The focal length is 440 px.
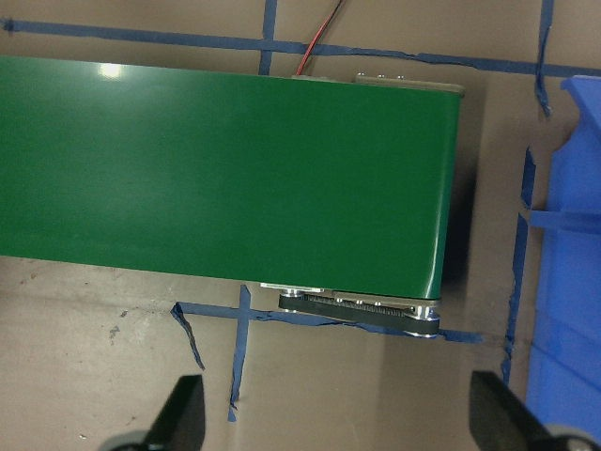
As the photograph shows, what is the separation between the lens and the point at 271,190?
320 millimetres

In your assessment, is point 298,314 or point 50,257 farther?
point 298,314

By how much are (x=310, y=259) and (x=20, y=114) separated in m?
0.24

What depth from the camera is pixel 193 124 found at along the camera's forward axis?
319 mm

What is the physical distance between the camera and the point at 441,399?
15.57 inches

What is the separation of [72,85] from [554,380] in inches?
16.95

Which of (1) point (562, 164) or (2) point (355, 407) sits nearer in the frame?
(1) point (562, 164)

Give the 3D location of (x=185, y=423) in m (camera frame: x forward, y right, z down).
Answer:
(0.123, -0.033, 0.056)

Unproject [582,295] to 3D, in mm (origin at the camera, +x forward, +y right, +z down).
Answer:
(308, 198, 49)

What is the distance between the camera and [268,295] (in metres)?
0.40

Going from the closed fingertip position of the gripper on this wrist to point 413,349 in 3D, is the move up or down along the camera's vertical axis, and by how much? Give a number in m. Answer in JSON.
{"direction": "down", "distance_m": 0.055}

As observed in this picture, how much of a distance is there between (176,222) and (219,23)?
185 millimetres

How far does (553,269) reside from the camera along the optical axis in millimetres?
356

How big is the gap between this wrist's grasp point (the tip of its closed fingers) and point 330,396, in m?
0.26

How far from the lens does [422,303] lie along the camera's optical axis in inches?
12.53

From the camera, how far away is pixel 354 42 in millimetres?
379

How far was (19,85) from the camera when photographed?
12.68 inches

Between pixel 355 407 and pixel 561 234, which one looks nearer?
pixel 561 234

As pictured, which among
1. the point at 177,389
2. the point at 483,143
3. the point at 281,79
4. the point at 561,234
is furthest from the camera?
the point at 483,143

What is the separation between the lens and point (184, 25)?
38.4 centimetres

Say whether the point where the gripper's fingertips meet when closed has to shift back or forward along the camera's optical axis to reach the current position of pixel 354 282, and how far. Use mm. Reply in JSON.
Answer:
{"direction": "forward", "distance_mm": 159}

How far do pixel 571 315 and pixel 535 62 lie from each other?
21.3cm

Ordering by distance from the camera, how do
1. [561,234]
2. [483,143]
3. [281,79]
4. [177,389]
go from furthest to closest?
[483,143] → [561,234] → [281,79] → [177,389]

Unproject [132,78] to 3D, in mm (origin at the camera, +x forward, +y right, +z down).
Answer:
(318, -123, -107)

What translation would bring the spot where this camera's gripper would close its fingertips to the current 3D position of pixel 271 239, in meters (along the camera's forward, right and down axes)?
(0.162, -0.034, -0.048)

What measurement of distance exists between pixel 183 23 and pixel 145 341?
28.9cm

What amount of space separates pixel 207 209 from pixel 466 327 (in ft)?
0.82
